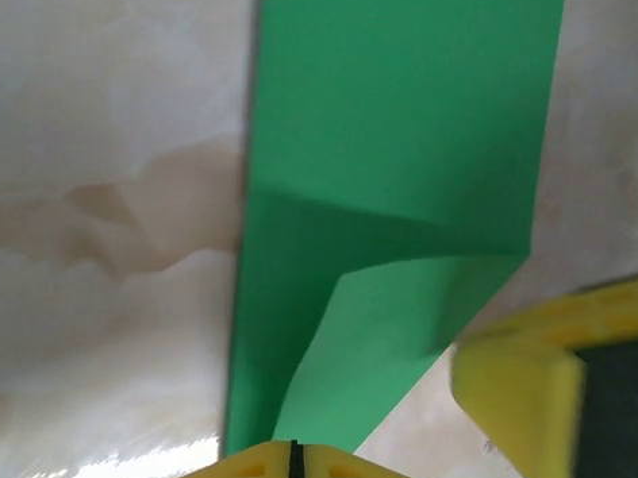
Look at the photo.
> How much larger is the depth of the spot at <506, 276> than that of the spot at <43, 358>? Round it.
0.06 m.
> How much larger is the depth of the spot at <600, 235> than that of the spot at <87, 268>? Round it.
0.07 m.
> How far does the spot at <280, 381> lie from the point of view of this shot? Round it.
0.13 m.
